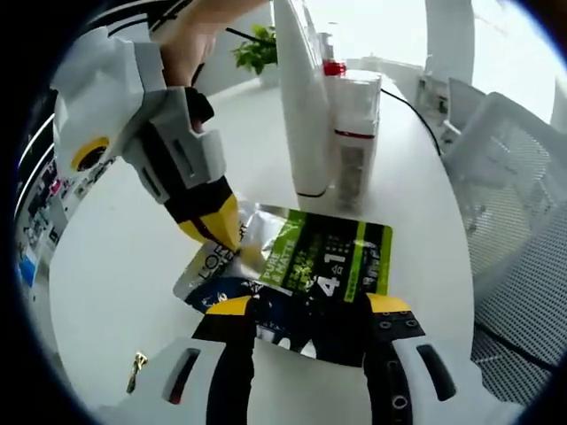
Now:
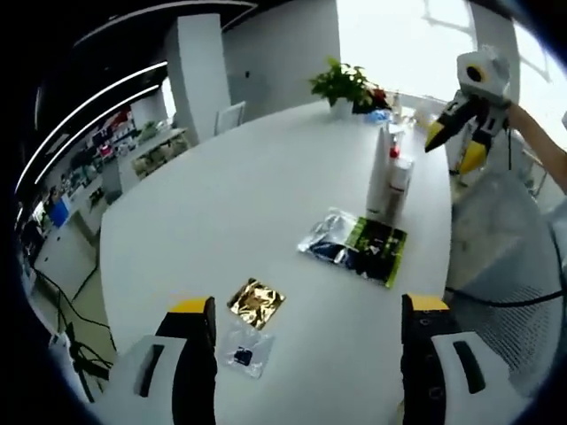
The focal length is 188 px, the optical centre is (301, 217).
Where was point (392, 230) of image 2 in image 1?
[359, 227]
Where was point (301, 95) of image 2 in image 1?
[235, 79]
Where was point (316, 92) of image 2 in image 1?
[241, 64]
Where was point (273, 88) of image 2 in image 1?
[205, 78]
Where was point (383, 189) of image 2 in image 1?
[323, 147]
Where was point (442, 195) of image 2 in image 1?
[424, 149]
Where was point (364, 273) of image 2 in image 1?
[309, 346]
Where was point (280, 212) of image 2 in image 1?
[165, 230]
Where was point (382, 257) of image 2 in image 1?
[346, 300]
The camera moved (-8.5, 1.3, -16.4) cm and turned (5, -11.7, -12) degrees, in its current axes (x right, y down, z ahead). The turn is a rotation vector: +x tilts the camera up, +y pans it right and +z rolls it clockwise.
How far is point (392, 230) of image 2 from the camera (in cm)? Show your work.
Match in image 1: (359, 227)
Lens distortion: too large to triangulate
Depth: about 30.5 cm
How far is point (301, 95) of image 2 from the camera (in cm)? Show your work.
Match in image 1: (235, 79)
Lens distortion: too large to triangulate
Depth: about 220.9 cm
